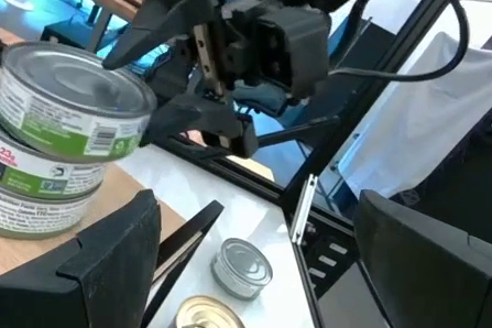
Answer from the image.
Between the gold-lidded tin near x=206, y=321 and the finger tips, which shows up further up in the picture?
the finger tips
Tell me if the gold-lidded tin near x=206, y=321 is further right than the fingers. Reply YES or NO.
NO
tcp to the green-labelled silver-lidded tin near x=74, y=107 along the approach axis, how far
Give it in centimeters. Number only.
8.2
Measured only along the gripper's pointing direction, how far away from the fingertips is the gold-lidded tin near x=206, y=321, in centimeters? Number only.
19.4
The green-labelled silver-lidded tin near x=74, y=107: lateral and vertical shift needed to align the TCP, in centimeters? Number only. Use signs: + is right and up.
[-8.7, 1.3]
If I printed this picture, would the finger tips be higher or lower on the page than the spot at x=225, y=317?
higher
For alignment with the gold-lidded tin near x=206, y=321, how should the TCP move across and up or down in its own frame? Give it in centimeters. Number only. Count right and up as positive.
[-2.9, -24.6]
